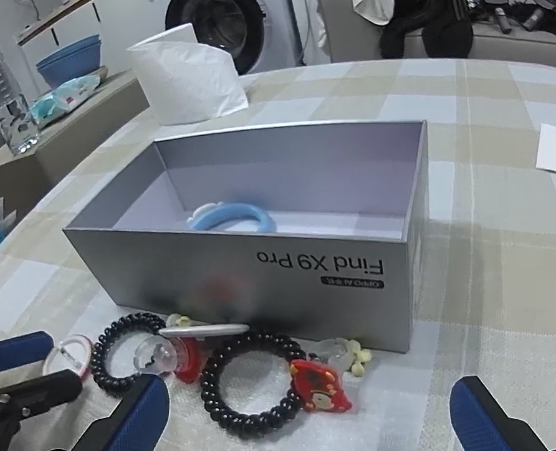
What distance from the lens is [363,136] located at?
200 millimetres

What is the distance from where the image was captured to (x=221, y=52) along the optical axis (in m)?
0.48

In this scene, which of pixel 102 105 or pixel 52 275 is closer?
pixel 52 275

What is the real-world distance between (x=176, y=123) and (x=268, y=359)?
1.266ft

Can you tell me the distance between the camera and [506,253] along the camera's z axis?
0.18 metres

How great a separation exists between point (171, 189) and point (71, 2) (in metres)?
2.02

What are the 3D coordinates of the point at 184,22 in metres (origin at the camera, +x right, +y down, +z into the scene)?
(-0.401, -0.855, 1.413)

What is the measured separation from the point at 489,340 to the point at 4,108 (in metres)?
0.65

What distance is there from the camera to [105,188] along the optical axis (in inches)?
8.59

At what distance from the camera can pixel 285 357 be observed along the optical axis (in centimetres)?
16.3

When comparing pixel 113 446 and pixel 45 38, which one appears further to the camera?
pixel 45 38

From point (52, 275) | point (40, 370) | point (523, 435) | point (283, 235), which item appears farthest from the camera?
point (52, 275)

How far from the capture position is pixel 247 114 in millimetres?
437

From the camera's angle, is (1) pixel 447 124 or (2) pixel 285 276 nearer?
(2) pixel 285 276

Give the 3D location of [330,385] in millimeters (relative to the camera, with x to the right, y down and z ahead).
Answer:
(19, 58, 131)

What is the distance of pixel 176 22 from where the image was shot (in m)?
1.41

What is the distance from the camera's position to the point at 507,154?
255mm

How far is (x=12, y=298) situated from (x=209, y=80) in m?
0.33

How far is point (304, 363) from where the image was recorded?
132 millimetres

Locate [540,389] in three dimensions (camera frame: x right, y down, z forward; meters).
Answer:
(0.106, 0.064, 0.118)

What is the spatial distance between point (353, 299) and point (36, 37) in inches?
99.07

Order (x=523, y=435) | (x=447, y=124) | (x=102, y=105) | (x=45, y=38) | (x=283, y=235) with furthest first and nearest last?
(x=45, y=38), (x=102, y=105), (x=447, y=124), (x=283, y=235), (x=523, y=435)

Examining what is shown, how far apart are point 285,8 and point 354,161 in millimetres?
1342
